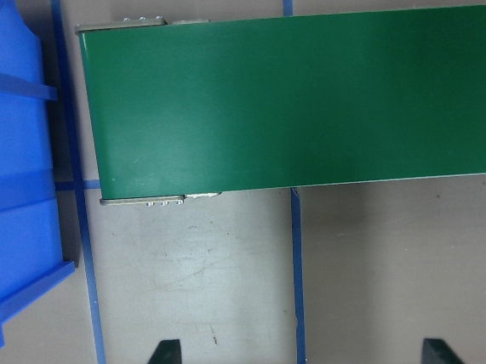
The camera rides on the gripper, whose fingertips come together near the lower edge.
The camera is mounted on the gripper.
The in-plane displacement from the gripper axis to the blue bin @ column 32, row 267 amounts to 24.7 centimetres to the left and 2.6 centimetres down.
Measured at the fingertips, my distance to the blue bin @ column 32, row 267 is 33.1 centimetres.
